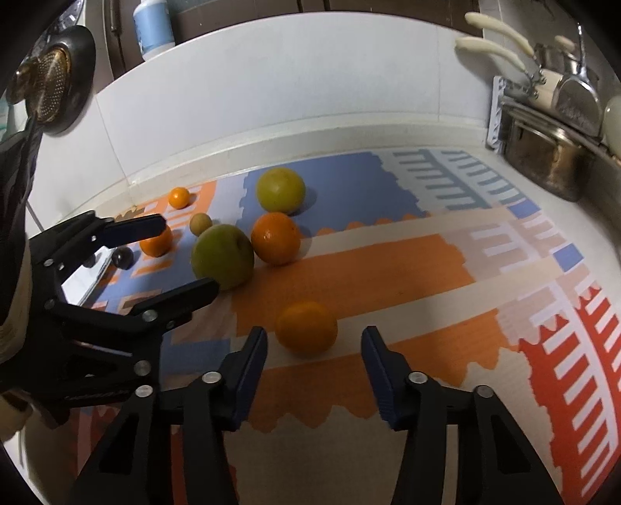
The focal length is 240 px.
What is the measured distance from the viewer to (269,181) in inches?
8.37

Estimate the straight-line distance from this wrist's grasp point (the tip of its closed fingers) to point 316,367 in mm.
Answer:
21

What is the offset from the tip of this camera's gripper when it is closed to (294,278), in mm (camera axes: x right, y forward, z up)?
(-16, 49, 28)

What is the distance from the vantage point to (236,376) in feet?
0.248

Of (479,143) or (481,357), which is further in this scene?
(479,143)

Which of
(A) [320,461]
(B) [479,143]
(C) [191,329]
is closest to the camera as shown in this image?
(A) [320,461]

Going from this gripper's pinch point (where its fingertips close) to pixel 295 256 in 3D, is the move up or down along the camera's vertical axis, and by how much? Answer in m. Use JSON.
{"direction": "up", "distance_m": 0.045}

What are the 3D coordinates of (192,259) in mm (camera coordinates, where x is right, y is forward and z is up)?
(-88, 158, 5)

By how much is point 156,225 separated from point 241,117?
9.78 inches

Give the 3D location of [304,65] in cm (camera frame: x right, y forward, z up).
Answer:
(-1.3, 25.7, 29.4)

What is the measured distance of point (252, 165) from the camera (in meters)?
0.349

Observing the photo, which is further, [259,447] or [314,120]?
[314,120]

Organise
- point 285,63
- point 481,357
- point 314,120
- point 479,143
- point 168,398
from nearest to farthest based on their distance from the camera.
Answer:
point 168,398 → point 481,357 → point 285,63 → point 314,120 → point 479,143

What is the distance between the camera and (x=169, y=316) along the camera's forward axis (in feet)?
0.326

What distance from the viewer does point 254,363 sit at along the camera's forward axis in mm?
89

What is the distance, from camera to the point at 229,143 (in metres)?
0.325

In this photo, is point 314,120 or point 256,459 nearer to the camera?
point 256,459

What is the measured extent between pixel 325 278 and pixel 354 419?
0.100 meters

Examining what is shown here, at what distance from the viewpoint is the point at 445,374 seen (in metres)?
0.113

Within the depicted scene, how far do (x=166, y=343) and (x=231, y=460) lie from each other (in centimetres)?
9.9

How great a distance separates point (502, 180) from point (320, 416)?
36.5 cm

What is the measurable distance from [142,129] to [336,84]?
0.322 m

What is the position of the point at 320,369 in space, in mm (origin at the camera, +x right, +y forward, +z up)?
(4, 128, -58)

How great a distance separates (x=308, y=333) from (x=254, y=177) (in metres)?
0.267

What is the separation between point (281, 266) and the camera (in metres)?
0.189

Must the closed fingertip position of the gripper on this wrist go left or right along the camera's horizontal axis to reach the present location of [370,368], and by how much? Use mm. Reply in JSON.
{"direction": "right", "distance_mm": 23}

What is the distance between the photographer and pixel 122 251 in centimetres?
21.0
